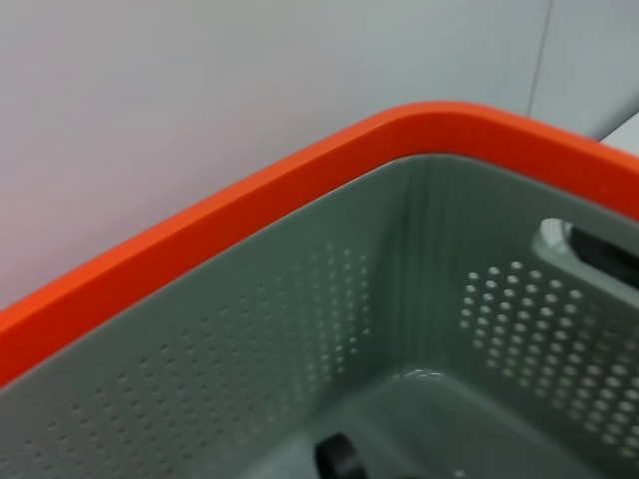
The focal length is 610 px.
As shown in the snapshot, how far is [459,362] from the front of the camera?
0.38 meters

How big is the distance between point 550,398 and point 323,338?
12.9 cm

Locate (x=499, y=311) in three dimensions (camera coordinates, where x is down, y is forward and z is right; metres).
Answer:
(0.037, 0.330, 0.101)

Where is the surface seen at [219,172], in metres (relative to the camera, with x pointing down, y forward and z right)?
(-0.033, 0.276, -0.043)

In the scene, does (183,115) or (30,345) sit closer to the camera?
(30,345)

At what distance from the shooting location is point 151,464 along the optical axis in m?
0.29

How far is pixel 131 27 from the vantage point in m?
0.22

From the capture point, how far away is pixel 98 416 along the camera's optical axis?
0.817ft

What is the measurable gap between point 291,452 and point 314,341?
7.8 centimetres

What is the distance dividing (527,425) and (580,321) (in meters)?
0.10

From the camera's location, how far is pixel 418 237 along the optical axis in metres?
0.32

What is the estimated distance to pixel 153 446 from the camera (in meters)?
0.28

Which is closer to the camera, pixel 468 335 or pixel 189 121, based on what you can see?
pixel 189 121

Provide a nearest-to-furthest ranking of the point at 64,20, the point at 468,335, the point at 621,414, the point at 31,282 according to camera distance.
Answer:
the point at 64,20, the point at 31,282, the point at 621,414, the point at 468,335

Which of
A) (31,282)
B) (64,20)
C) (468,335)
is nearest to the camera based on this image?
(64,20)

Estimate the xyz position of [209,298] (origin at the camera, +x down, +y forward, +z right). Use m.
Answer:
(0.023, 0.257, -0.044)

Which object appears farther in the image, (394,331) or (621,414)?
(394,331)

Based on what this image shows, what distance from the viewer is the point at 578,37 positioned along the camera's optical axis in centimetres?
45.6

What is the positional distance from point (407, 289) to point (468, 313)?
3.6 cm

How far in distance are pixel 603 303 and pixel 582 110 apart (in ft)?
0.98

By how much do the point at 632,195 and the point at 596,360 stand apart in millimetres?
96

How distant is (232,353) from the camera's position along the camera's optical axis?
0.29 meters

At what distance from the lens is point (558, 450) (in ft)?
1.15
